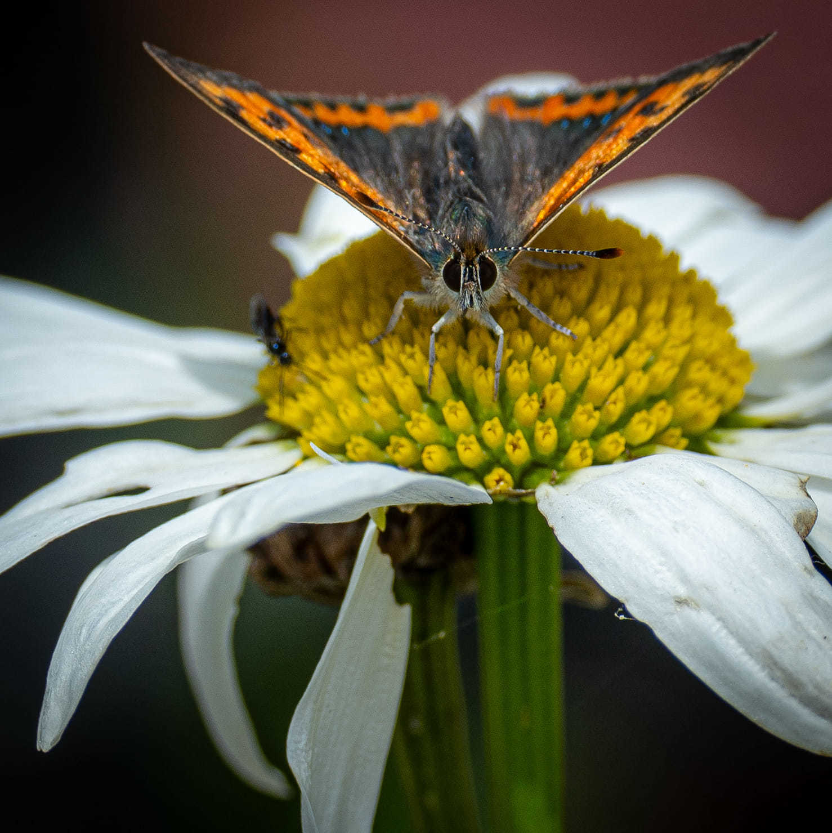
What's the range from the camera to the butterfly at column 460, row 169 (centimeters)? Maybe 5.8 cm.
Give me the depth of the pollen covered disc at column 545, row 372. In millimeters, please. 54 mm or so.
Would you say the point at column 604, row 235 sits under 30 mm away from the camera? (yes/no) No
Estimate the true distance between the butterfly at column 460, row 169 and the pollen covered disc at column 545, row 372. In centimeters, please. Roughly 1.0 cm.
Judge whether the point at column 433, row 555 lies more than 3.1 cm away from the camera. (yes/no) Yes
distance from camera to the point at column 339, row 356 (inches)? Estimated at 2.3 in.
